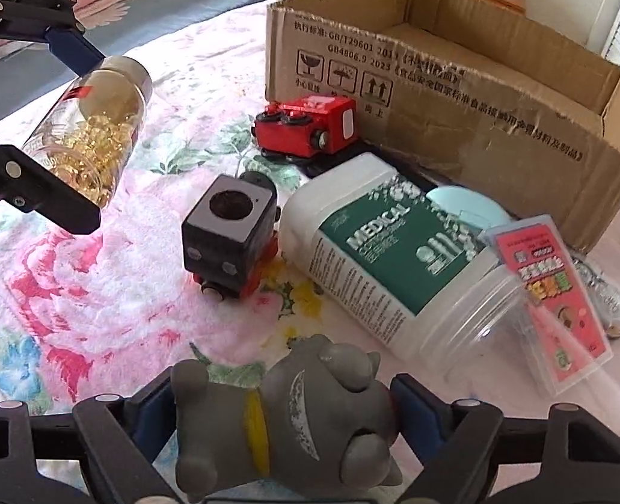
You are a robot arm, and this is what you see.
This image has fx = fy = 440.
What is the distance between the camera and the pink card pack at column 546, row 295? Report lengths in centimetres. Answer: 19.9
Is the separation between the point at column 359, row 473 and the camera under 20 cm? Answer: Yes.
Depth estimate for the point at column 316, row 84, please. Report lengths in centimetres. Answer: 28.3
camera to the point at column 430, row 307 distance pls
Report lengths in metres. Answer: 0.165
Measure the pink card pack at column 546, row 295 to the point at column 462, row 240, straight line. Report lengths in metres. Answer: 0.058
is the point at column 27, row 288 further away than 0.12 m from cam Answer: Yes.
